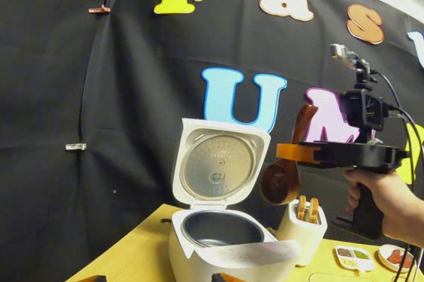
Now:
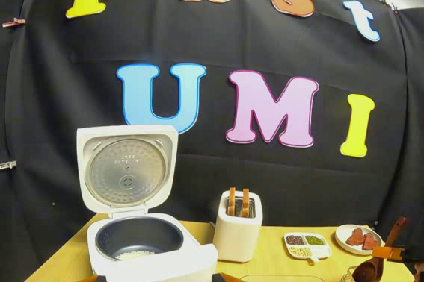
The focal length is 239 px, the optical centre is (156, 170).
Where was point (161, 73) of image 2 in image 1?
[245, 80]
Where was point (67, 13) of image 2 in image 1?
[155, 9]
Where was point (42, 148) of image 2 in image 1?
[115, 135]
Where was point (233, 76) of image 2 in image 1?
[310, 92]
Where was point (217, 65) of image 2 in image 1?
[297, 80]
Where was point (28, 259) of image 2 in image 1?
[75, 243]
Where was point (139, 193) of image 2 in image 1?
[223, 189]
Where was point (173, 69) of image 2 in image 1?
[257, 77]
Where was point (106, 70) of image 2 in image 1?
[191, 69]
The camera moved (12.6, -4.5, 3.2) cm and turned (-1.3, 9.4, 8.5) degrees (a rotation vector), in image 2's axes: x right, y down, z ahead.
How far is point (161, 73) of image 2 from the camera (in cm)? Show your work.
Same point in image 1: (245, 80)
Lens distortion: too large to triangulate
Depth by eye: about 81.7 cm
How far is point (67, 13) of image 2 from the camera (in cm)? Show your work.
Same point in image 1: (155, 9)
Lens distortion: too large to triangulate
Depth by eye: about 77.0 cm
